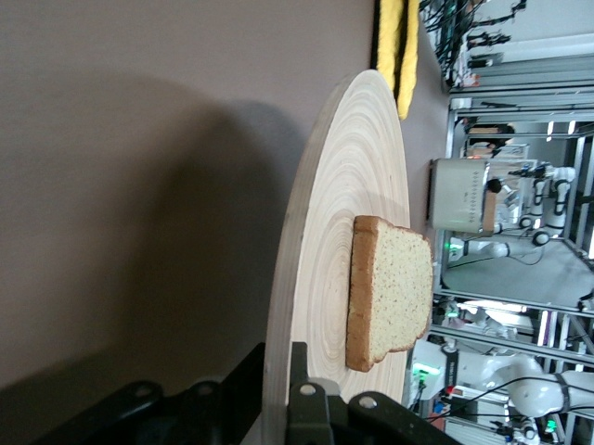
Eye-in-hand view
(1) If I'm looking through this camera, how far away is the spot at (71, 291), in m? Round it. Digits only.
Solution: 0.14
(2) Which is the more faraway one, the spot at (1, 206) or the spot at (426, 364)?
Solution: spot at (426, 364)
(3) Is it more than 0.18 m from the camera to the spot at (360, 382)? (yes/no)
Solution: yes
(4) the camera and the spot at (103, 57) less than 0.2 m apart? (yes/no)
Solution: yes
